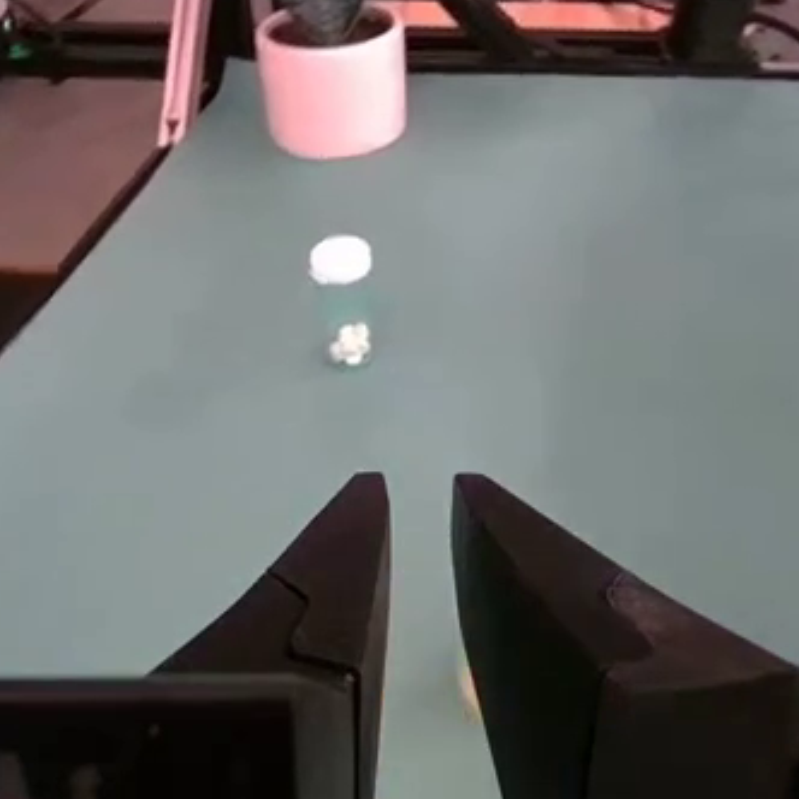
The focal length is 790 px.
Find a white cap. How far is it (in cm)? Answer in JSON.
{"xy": [342, 256], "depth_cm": 34.7}
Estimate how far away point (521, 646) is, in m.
0.08
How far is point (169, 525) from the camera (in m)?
0.32
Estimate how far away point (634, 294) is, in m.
0.40
